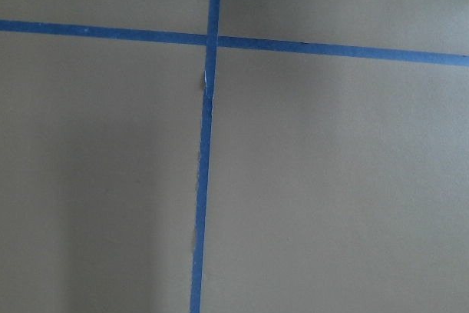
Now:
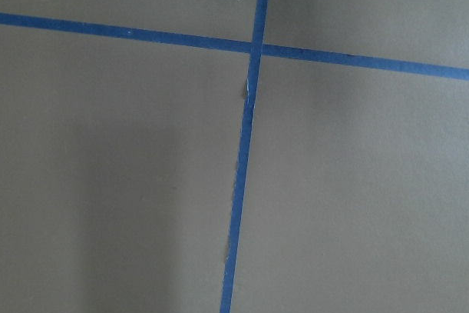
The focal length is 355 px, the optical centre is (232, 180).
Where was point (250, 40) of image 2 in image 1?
[205, 32]
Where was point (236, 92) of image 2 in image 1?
[195, 84]
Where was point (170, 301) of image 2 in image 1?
[141, 293]
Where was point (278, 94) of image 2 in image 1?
[235, 84]
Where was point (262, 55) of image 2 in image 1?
[218, 47]
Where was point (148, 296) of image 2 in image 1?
[118, 289]
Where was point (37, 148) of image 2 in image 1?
[1, 148]
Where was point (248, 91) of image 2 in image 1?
[206, 83]
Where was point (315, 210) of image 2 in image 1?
[278, 196]
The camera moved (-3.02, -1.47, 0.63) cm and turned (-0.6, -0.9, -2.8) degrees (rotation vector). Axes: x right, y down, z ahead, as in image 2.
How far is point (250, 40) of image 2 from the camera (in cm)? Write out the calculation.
Match in image 1: (205, 32)
Lens distortion: small
With the camera's turn undone = (205, 32) rotated by (0.6, 0.9, 2.8) degrees = (218, 27)
Shift in x = 218 − 250 = -32 px
Pixels from centre = 218 − 232 = -14 px
Depth = (focal length × move right − pixels from centre × move ahead) / shift = (355 × (-3.02) − (-14) × 0.63) / (-32) = (-1072.1 − (-8.82)) / (-32) = -1063.28 / (-32) = 33.2 cm
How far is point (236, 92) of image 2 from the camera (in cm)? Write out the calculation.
Match in image 1: (195, 84)
Lens distortion: small
With the camera's turn undone = (195, 84) rotated by (0.6, 0.9, 2.8) degrees = (205, 79)
Shift in x = 205 − 236 = -31 px
Pixels from centre = 205 − 232 = -27 px
Depth = (focal length × move right − pixels from centre × move ahead) / shift = (355 × (-3.02) − (-27) × 0.63) / (-31) = (-1072.1 − (-17.01)) / (-31) = -1055.09 / (-31) = 34.0 cm
